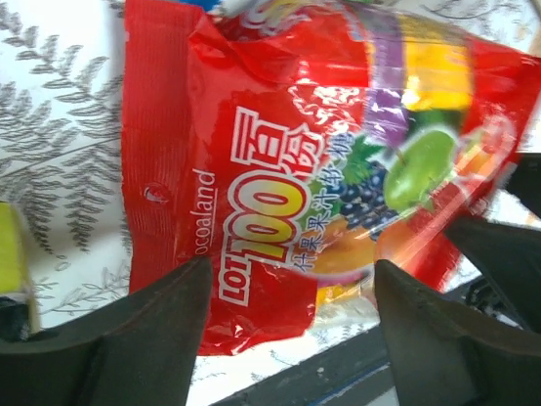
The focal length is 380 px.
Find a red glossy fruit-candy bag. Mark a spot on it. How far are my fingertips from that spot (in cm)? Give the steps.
Where the fingertips would meet: at (290, 266), depth: about 14.9 cm
Red glossy fruit-candy bag: at (309, 137), depth: about 12.0 cm
Forward = object depth - fingertip depth = 12.0 - 14.9 = -2.9 cm
Right of the fingertips: about 0.6 cm
Down from the fingertips: about -4.4 cm
Total distance = sqrt(forward^2 + right^2 + down^2) = sqrt((-2.9)^2 + 0.6^2 + (-4.4)^2) = 5.3 cm
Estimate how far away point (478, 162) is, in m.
0.161
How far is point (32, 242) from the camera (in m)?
0.144
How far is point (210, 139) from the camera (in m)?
0.117
